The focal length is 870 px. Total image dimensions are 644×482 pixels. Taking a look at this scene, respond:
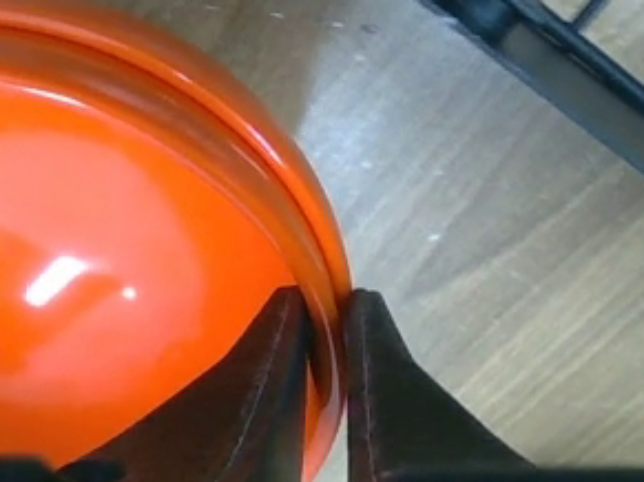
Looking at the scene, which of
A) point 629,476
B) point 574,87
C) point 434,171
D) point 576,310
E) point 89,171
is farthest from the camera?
point 576,310

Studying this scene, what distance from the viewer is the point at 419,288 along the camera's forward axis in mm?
225

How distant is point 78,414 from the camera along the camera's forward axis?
7.06 inches

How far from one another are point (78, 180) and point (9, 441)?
2.15 inches

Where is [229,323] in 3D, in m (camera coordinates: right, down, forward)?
(-0.018, 0.016, 0.176)

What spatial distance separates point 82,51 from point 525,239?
0.131m

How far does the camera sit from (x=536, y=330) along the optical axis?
236 mm

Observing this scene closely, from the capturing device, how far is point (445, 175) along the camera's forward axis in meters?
0.206

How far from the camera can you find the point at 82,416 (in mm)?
179

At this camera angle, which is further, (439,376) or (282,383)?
(439,376)

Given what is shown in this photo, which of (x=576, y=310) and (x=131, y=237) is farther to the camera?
(x=576, y=310)

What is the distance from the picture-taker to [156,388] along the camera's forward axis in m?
0.180

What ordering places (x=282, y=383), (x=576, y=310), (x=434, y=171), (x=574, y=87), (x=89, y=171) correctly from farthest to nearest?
(x=576, y=310) > (x=434, y=171) > (x=89, y=171) > (x=574, y=87) > (x=282, y=383)

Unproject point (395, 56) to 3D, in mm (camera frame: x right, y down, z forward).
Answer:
(16, -41, 188)

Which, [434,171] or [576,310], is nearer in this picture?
[434,171]

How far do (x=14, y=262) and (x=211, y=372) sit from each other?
8.3 centimetres

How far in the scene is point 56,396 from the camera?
179 mm

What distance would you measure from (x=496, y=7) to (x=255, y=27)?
0.256ft

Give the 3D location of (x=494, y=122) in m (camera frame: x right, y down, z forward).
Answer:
(0.040, -0.028, 0.199)

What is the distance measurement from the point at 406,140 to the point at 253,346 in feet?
0.322

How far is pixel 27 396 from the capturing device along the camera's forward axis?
17.8cm

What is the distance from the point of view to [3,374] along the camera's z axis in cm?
17.7

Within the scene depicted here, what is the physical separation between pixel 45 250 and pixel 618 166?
133mm
